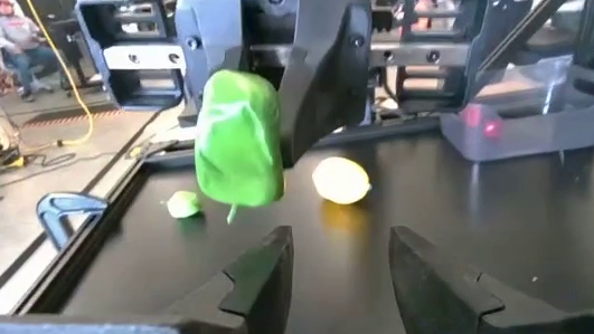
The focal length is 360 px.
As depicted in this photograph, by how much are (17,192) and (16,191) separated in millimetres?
35

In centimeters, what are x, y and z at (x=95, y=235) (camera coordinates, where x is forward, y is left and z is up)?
(44.4, 24.4, -8.3)

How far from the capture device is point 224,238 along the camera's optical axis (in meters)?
0.409

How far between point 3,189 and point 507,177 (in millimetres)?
3397

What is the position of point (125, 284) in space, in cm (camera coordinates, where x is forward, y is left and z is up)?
(36.8, 17.3, -11.9)

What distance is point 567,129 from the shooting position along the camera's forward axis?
439mm

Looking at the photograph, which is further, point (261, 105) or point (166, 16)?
point (166, 16)

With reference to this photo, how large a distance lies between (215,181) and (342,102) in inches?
3.18

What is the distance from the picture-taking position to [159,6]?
173mm

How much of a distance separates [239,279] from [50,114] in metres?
4.873

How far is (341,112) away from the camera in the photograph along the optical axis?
164 mm

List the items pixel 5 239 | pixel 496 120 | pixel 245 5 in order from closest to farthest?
1. pixel 245 5
2. pixel 496 120
3. pixel 5 239

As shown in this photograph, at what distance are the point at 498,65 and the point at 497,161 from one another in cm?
17.7

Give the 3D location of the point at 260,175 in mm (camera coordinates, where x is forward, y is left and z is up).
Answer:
(100, 10, -3)

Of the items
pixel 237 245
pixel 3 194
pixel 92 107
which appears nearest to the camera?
pixel 237 245

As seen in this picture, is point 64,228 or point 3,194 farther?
point 3,194

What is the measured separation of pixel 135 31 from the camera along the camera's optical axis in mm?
182

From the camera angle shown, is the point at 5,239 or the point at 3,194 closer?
the point at 5,239

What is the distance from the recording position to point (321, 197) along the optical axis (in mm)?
452

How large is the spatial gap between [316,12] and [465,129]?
1.253 feet

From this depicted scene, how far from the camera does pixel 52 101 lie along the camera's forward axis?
14.611 feet

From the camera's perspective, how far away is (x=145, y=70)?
0.193 metres

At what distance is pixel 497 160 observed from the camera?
46.3 cm
